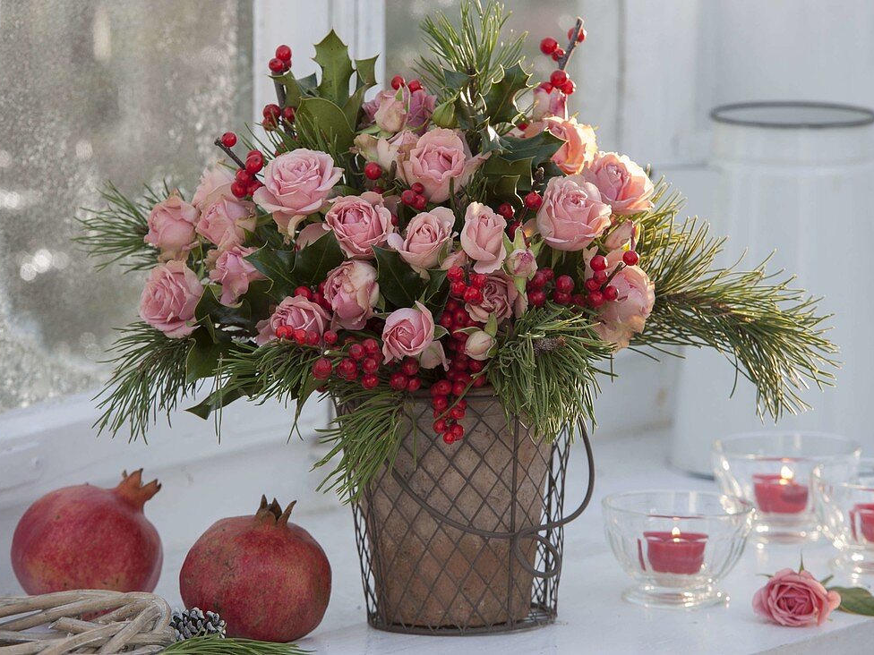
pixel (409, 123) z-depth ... 1.120 m
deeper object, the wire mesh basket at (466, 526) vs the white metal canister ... the white metal canister
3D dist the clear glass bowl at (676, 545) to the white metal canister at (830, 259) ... 0.361 m
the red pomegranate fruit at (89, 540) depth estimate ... 1.147 m
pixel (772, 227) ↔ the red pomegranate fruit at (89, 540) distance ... 0.596 m
